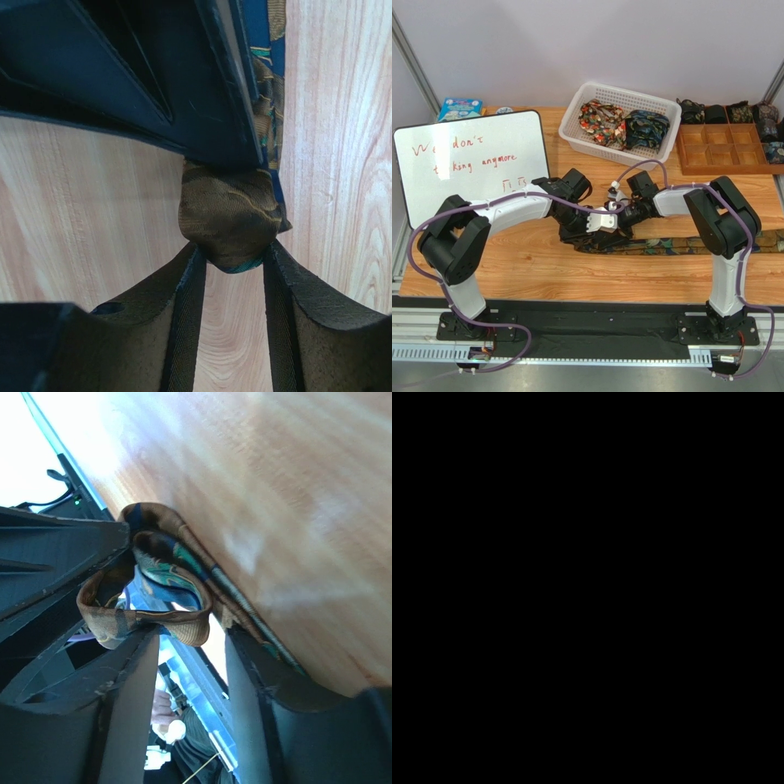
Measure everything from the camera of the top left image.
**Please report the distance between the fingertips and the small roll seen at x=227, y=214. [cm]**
3.1

